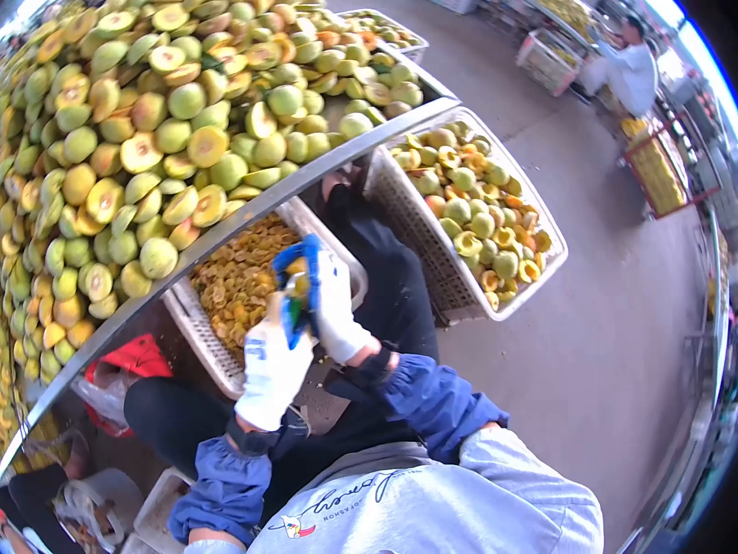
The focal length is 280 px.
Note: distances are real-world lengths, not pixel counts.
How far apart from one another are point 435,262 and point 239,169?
0.502m

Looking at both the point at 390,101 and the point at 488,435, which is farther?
the point at 390,101

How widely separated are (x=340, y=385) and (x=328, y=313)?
0.110m

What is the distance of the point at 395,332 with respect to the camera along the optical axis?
0.467 meters

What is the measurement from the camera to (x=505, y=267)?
603 millimetres

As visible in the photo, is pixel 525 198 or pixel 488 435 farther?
pixel 525 198

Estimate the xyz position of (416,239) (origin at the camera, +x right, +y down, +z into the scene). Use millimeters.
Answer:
(126, -97, 737)

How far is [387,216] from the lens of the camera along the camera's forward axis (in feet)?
2.563

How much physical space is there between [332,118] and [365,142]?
0.544 ft

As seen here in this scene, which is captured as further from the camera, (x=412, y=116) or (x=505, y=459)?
(x=412, y=116)

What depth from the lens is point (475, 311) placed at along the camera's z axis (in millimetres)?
653

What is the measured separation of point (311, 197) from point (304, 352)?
65.5 centimetres

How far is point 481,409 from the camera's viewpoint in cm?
30.3

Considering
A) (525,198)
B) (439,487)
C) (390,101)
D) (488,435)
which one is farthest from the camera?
(525,198)

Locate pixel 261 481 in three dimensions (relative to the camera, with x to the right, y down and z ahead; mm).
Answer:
(-122, 249, 259)

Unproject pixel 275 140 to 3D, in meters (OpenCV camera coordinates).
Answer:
(-0.140, -0.212, 0.385)

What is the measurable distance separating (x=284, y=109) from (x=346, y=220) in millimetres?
303

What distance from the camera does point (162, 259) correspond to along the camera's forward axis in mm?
301

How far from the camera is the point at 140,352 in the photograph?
55.1 centimetres

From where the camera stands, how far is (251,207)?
36.4 centimetres

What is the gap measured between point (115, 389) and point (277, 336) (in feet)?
1.785

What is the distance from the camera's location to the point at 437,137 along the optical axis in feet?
2.280

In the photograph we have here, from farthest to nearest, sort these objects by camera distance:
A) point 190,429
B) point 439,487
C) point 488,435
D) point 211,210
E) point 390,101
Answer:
point 390,101 > point 190,429 > point 211,210 > point 488,435 > point 439,487
